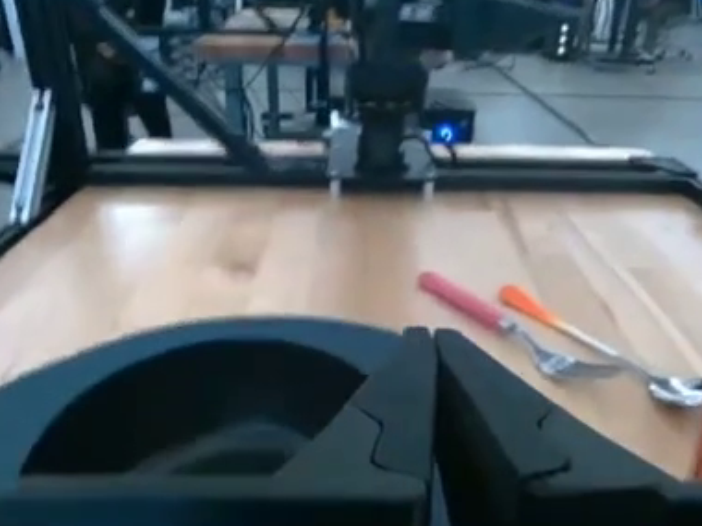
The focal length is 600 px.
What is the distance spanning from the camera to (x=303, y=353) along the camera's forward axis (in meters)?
0.33

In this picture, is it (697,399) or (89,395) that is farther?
(697,399)

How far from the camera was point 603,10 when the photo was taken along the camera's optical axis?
477.6 centimetres

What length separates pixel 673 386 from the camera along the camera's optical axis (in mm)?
381

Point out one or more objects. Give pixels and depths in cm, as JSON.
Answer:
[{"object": "fork", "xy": [479, 316], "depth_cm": 45.4}, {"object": "bowl", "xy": [207, 392], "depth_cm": 33.2}, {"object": "spoon", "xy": [601, 347], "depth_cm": 42.0}]

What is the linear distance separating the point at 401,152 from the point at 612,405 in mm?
402

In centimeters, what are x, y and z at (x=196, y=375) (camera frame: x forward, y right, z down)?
(33.0, -8.4, 6.1)

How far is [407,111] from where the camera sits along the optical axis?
67.4cm

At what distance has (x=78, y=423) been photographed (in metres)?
0.28

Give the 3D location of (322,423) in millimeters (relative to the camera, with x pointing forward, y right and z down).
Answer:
(327, -15, 87)

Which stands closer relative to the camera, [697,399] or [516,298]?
[697,399]

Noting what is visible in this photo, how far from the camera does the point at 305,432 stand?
33.1 cm

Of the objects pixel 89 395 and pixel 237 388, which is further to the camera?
pixel 237 388

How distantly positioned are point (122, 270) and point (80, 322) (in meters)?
0.08

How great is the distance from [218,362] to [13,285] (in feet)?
0.82

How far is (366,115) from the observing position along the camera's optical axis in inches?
26.43

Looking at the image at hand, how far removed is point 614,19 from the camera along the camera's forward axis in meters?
4.79

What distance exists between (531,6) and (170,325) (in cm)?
35.7
